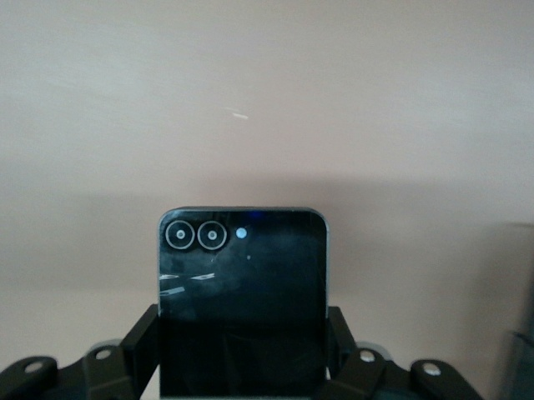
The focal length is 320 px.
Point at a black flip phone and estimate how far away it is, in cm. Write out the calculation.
Location: (244, 307)
Edges: (159, 302), (326, 302)
Apparent size = 326 − 159 = 167 px
Actual size ≈ 7.3 cm
Depth = focal length × actual size / apparent size = 320 × 7.3 / 167 = 14.0 cm
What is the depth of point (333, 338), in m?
0.130
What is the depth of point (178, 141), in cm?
27.6
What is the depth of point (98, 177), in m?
0.276
